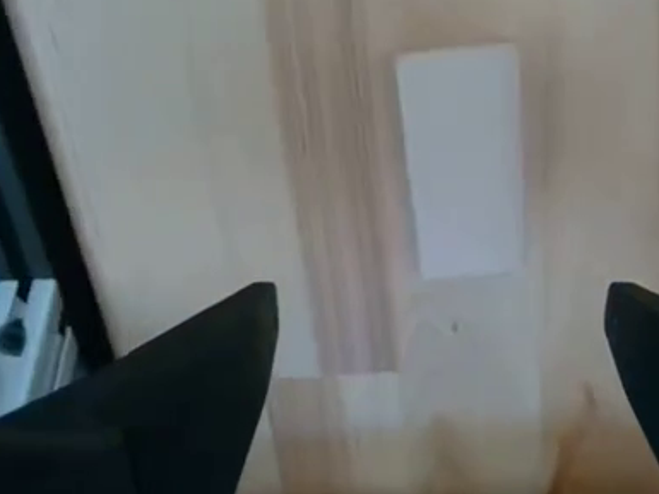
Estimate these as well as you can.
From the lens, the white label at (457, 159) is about six inches away.
